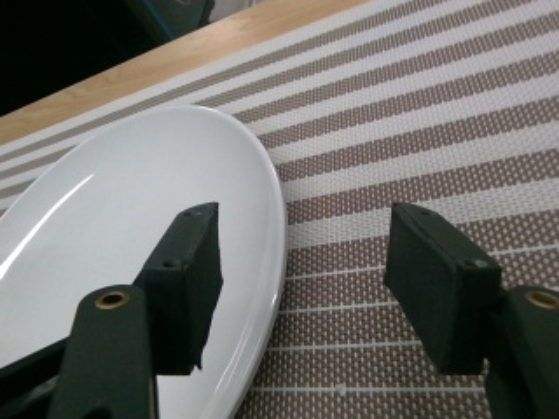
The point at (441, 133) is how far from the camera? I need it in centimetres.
14.8 centimetres
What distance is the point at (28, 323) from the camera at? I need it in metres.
0.186 metres
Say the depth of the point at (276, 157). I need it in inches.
7.1 inches
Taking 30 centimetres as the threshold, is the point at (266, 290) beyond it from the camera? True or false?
false
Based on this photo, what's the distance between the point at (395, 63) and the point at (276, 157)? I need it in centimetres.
7.0 centimetres
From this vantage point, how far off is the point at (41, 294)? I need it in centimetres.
19.4 centimetres
